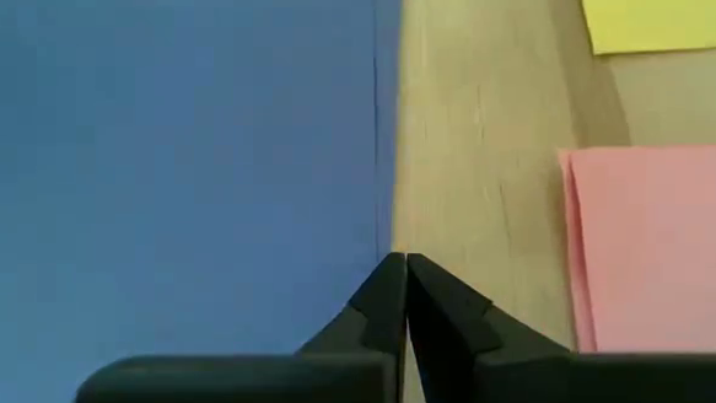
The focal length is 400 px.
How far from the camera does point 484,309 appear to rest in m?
0.071

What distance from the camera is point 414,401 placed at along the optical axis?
0.107 m

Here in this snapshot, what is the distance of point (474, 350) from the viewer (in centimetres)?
5.7

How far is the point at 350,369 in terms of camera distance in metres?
0.033

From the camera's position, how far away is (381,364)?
0.034m

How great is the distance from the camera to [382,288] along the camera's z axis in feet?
0.263

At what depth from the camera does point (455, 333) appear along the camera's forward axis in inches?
2.49

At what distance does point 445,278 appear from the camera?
87 millimetres

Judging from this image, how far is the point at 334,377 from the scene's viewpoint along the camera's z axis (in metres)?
0.033
